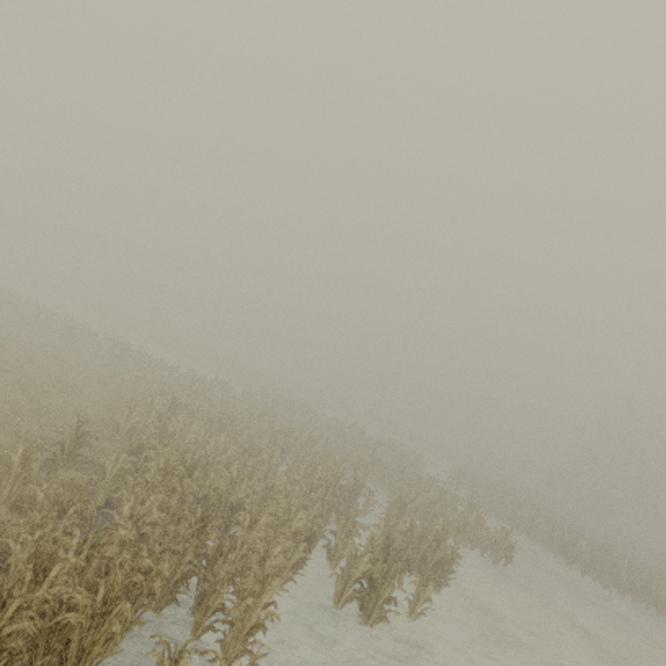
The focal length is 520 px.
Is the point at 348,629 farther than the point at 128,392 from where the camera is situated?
No

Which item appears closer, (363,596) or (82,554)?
(82,554)

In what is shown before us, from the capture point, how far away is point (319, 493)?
1647 cm

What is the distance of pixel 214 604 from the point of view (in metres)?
8.29

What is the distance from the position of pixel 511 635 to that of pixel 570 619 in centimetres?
553

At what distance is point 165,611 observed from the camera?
8856 mm

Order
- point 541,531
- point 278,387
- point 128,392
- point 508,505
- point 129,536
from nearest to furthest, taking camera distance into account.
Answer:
1. point 129,536
2. point 128,392
3. point 541,531
4. point 508,505
5. point 278,387

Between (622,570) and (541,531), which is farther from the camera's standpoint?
(541,531)

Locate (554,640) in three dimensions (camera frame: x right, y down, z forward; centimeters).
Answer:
(701, 979, 1531)

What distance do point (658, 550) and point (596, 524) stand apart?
430 inches

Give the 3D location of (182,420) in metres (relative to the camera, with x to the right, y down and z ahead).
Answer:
(-4.90, 2.99, 17.24)

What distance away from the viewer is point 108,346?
32.2m

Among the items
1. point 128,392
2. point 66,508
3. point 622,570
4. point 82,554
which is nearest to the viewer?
point 82,554

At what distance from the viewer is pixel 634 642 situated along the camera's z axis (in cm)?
1846

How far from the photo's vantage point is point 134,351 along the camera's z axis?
3125 cm

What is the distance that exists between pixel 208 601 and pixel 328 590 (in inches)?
200

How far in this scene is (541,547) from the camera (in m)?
30.7

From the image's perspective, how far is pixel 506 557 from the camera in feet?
71.1

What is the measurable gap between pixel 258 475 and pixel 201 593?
17.4 ft

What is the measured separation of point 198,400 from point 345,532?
10552mm

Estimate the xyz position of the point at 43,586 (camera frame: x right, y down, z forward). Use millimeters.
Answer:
(-3379, 3013, 6063)

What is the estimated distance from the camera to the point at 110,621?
6.03m
